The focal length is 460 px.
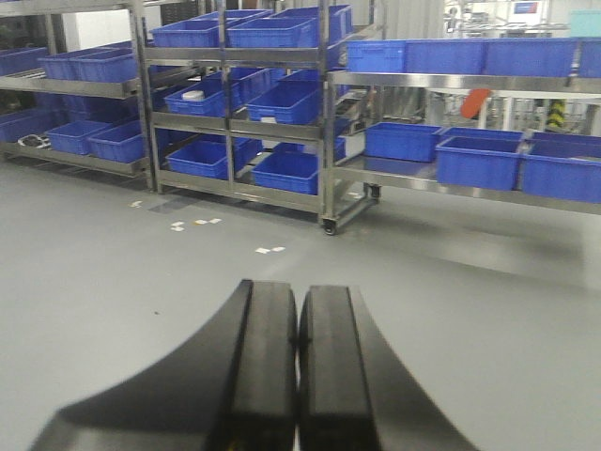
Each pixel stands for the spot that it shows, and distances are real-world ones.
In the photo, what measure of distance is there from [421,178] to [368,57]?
24.12 inches

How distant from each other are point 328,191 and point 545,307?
3.534 ft

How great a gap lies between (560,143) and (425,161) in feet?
1.983

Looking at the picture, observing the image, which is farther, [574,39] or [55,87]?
[55,87]

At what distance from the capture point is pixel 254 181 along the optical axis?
279.9 cm

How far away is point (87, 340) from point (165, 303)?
0.310m

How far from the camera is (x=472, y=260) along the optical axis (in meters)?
2.169

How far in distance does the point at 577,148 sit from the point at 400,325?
4.063 feet

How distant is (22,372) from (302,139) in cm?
159.8

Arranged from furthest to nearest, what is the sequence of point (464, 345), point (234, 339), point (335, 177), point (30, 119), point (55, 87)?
point (30, 119) > point (55, 87) > point (335, 177) > point (464, 345) > point (234, 339)

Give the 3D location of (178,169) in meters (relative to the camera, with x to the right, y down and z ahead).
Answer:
(-0.719, -0.224, 3.011)

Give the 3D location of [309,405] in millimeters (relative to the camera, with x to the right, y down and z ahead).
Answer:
(3, 31, 72)

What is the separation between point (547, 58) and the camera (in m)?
1.888

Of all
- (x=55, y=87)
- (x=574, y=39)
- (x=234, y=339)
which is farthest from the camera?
(x=55, y=87)

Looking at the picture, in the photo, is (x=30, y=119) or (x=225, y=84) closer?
(x=225, y=84)

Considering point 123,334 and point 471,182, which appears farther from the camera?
point 471,182

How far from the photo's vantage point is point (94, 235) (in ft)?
8.227

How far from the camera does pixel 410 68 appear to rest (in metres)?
2.120

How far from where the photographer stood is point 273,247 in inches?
91.63

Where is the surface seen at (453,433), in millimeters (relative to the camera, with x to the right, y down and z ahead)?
(24, 33, 69)

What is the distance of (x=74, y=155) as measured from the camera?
3331mm

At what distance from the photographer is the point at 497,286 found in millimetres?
1969

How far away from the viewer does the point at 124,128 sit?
3.379 m
